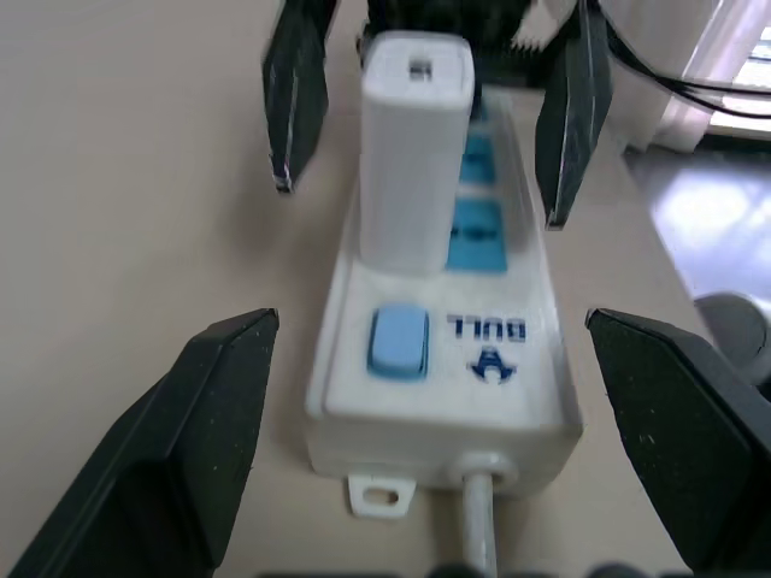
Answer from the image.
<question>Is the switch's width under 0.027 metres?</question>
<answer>yep</answer>
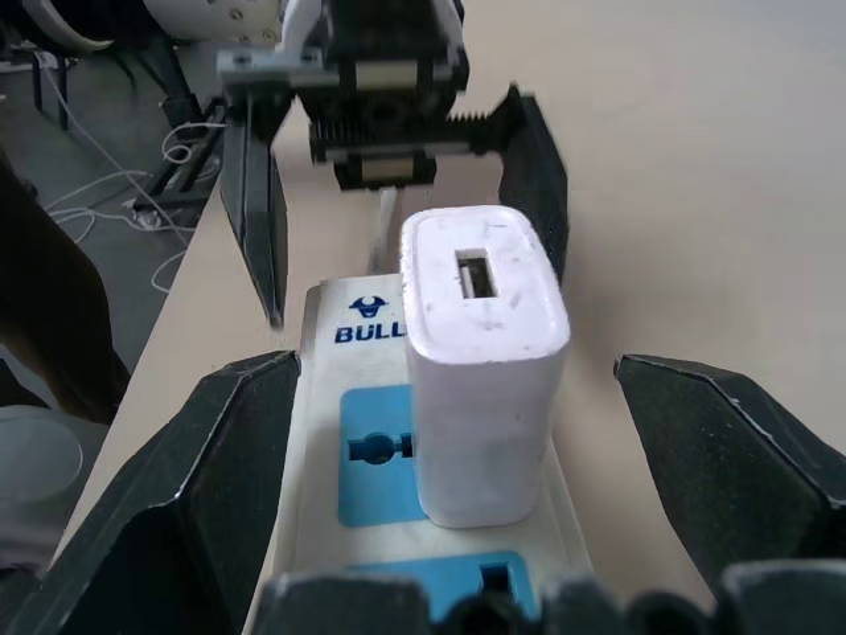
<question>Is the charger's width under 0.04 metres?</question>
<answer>yep</answer>
